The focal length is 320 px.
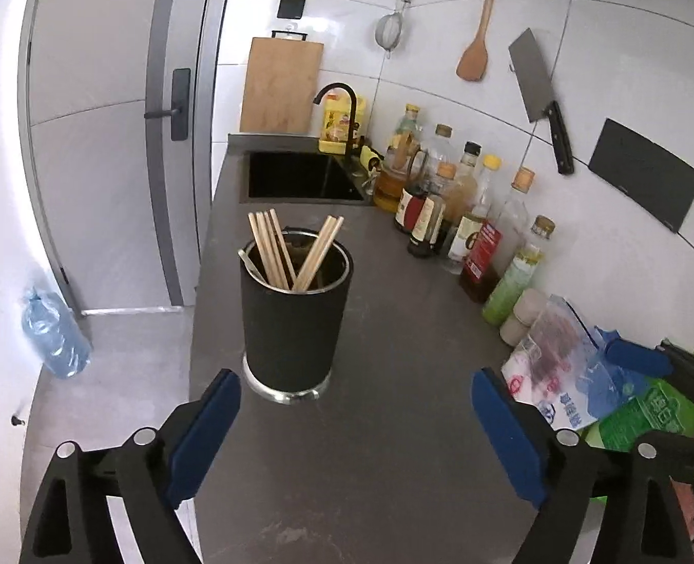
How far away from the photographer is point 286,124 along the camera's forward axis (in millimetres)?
1061

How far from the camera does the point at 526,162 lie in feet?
1.56

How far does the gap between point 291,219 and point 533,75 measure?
0.58 meters

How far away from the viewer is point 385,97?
0.99 m

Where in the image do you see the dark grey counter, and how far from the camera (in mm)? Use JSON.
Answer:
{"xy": [383, 457], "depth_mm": 313}

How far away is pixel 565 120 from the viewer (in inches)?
14.74

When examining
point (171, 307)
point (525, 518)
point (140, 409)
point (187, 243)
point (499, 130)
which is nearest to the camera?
point (525, 518)

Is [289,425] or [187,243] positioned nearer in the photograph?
[289,425]

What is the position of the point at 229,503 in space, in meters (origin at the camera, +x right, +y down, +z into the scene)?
(-0.119, 0.217, 0.242)

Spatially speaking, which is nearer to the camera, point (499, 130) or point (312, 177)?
point (499, 130)

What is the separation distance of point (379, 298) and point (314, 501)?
0.34 m

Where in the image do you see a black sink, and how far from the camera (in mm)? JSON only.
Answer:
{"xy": [301, 177], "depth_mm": 1141}

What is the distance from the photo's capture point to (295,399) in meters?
0.35

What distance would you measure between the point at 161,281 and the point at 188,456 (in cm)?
159.3

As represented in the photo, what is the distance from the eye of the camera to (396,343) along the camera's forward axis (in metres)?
0.45

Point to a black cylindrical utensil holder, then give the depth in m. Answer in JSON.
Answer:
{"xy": [293, 326], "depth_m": 0.278}

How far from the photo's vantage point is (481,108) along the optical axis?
56.2cm

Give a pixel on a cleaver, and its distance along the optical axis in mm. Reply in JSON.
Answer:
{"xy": [542, 98], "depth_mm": 395}

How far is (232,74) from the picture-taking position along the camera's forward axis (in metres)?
0.89

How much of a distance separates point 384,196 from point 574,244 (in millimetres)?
497

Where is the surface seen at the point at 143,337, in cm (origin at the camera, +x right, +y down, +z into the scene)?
(-103.6, 27.8, 135.5)
